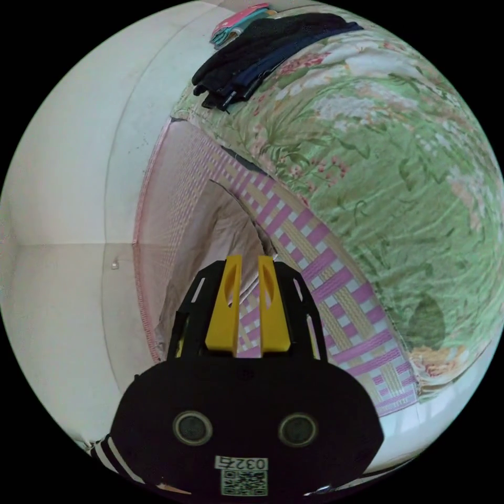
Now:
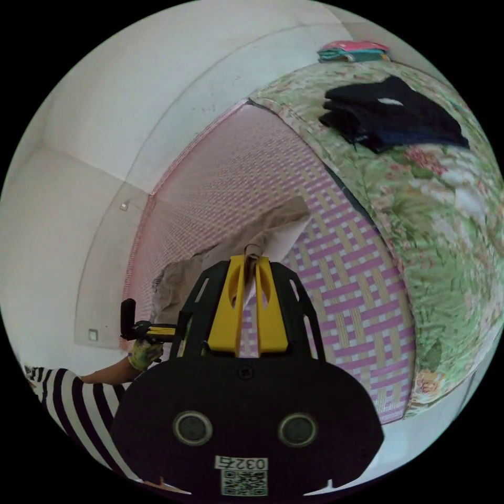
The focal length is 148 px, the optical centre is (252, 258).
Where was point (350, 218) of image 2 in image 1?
[248, 182]
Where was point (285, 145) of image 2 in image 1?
[196, 145]
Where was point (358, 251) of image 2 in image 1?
[262, 212]
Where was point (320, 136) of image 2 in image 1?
[209, 121]
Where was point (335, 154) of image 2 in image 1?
[220, 129]
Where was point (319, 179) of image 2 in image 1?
[219, 161]
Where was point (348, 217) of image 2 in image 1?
[245, 182]
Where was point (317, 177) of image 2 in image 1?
[218, 161]
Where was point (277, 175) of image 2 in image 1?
[193, 179]
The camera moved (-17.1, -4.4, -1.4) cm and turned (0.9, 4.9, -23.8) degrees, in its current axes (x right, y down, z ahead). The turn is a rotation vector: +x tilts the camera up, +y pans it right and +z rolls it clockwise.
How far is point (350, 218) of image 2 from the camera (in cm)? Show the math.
Same point in image 1: (248, 182)
Lens distortion: too large to triangulate
Estimated depth ≈ 25.2 cm
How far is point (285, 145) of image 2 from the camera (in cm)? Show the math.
Same point in image 1: (196, 145)
Lens distortion: too large to triangulate
Estimated depth ≈ 41.0 cm
